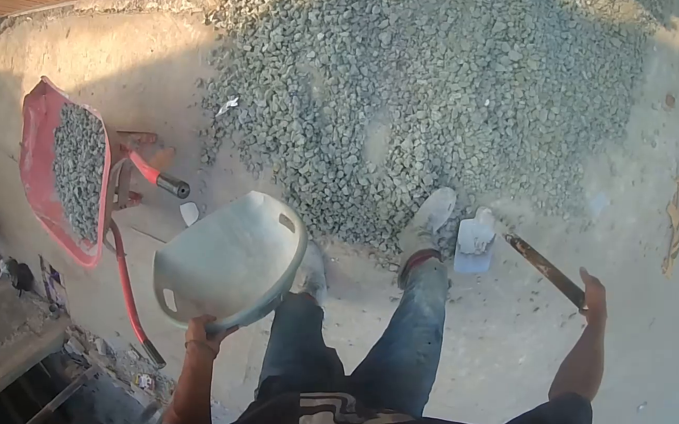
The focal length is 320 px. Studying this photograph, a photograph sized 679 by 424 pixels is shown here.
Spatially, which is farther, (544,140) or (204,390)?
(544,140)

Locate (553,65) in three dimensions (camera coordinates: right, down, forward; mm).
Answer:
(743, -486, 831)

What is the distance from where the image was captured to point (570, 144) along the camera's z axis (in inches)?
38.14

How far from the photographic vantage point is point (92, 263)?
91.0cm

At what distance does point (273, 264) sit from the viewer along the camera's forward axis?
832 mm

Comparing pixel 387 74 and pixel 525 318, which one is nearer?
pixel 387 74

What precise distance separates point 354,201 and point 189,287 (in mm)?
632

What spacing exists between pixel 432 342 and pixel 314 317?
1.096 feet

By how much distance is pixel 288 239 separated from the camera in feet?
2.79

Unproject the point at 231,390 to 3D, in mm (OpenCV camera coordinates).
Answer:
(-679, 1162, 1737)

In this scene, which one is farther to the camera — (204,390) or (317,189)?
(317,189)

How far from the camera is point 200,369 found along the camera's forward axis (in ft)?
1.53

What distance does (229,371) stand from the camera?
162.1cm

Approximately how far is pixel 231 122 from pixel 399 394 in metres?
1.10

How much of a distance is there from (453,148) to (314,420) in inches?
38.21

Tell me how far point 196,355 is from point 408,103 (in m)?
0.96

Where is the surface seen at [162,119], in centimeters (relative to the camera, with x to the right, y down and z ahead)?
(-82.4, -41.8, 127.5)

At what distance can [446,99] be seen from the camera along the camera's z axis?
944mm

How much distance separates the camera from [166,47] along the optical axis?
117.1 cm

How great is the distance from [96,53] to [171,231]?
109.7cm

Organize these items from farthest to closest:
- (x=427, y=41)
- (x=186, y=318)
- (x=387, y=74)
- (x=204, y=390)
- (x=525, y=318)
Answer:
(x=525, y=318)
(x=387, y=74)
(x=427, y=41)
(x=186, y=318)
(x=204, y=390)

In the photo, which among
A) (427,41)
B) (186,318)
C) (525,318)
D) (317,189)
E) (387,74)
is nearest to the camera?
(186,318)

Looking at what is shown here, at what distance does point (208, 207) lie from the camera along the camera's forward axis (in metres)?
1.35
